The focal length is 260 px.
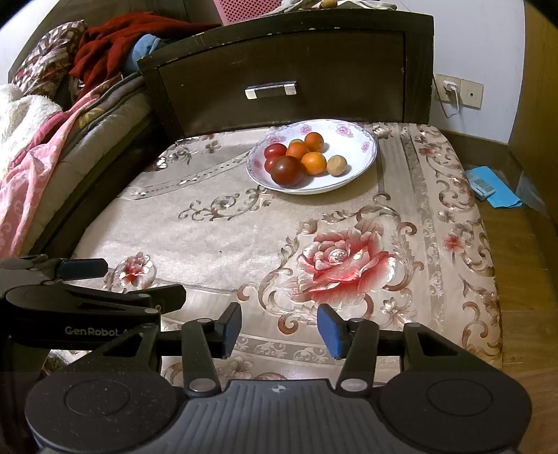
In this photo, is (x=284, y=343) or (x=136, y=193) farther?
(x=136, y=193)

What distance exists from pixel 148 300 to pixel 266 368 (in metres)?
0.120

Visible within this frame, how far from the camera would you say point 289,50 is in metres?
0.327

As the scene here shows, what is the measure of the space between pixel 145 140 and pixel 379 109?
47.9 cm

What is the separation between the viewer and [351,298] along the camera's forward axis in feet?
0.748

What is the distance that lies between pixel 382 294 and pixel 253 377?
13.7 centimetres

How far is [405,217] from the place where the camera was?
26.7cm

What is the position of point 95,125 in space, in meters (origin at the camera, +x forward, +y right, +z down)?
(0.353, -0.346, -0.227)

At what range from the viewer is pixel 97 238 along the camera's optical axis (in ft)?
1.165

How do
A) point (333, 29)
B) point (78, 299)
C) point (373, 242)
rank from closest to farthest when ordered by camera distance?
point (78, 299)
point (373, 242)
point (333, 29)

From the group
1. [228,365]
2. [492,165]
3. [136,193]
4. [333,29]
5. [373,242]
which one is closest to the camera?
[228,365]

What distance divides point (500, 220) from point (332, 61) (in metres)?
0.645

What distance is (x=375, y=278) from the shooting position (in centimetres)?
23.3

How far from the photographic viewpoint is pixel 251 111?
437mm

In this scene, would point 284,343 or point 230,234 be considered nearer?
point 284,343

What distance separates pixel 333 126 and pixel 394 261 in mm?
246

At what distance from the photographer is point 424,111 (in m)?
0.342

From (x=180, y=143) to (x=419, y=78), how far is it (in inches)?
19.05

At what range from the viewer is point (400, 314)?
204mm

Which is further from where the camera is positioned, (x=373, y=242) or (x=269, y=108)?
(x=269, y=108)

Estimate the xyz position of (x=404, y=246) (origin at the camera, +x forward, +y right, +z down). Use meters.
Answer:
(0.245, 0.128, -0.001)

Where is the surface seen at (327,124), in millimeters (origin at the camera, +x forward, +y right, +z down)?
(377, 77, -195)

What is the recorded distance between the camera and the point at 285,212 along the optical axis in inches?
12.53
